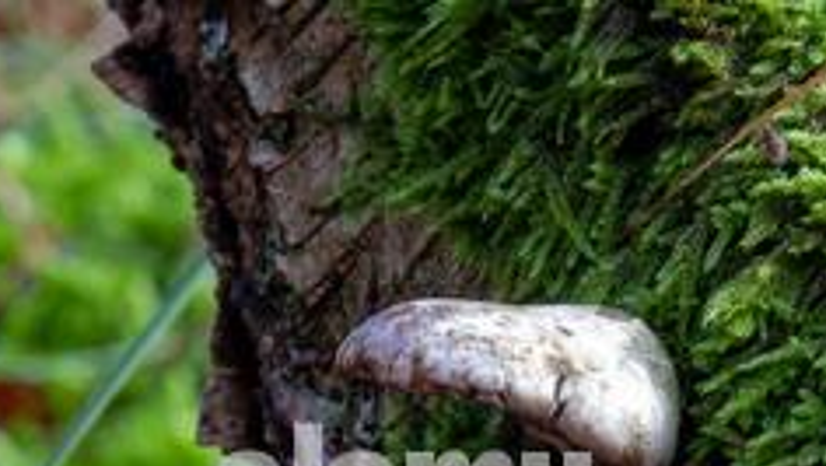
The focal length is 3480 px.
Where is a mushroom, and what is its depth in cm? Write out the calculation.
Position in the image: (537, 373)
Edges: (358, 327), (680, 415)
Apparent size = √((680 − 358)² + (415 − 327)²) = 334 px
Actual size ≈ 4.0 cm
Depth = focal length × actual size ÷ apparent size = 3480 × 4.0 ÷ 334 = 41.7 cm
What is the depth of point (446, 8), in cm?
45.5
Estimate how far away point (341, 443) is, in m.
0.47
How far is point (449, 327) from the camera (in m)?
0.41
